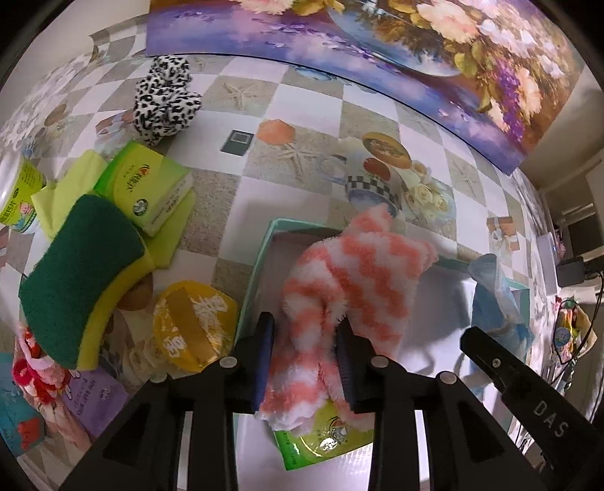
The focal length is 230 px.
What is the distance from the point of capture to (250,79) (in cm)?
18.1

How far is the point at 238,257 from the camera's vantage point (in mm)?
142

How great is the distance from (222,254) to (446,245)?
18.8 cm

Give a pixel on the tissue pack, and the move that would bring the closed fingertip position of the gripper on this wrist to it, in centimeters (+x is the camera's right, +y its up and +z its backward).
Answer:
(151,189), offset (-9.0, 7.7, 1.6)

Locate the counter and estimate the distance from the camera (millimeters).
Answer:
(310,113), 182 millimeters

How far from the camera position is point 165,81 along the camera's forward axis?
12.6 centimetres

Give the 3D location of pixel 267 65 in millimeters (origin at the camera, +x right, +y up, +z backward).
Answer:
(-38, 220, -192)

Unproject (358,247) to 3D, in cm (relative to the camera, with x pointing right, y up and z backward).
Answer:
(2.8, 0.6, -10.8)

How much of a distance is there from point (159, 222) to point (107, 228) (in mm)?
36

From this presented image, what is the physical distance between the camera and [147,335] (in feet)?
0.385

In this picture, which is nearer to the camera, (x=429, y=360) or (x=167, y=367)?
(x=167, y=367)

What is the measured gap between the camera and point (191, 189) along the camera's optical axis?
145 millimetres

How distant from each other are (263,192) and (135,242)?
0.091 m

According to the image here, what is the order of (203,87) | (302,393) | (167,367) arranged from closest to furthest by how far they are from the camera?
(302,393)
(167,367)
(203,87)

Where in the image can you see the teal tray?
(261, 261)

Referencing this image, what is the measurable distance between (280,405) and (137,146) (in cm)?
18.3

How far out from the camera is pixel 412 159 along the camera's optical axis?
0.197m

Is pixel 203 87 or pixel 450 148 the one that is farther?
pixel 450 148

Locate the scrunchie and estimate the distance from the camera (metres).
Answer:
(162, 98), 0.130 metres

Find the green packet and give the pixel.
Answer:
(325,442)

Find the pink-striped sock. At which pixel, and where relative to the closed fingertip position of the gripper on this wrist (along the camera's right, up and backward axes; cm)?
(351, 291), offset (2.4, 2.0, 2.3)

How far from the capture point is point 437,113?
21.9cm

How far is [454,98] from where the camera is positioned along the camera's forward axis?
7.60 inches
